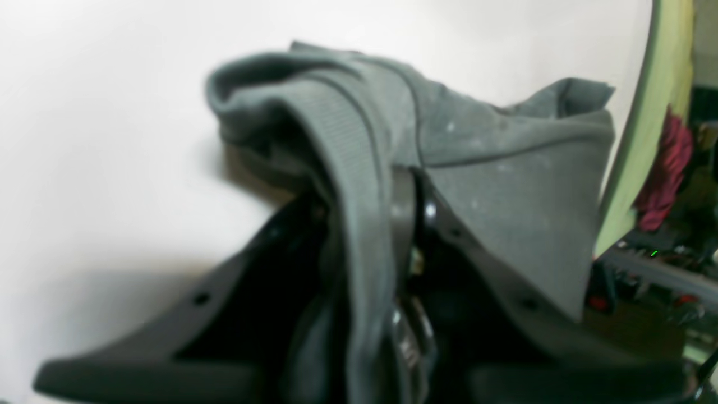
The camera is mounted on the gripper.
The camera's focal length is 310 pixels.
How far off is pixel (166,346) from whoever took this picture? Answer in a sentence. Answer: The distance from the camera to pixel (166,346) is 5.4 centimetres.
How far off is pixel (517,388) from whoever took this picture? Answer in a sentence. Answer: The distance from the camera to pixel (517,388) is 4.2 centimetres.
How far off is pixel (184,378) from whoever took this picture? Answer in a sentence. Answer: The distance from the camera to pixel (184,378) is 4.2 centimetres.
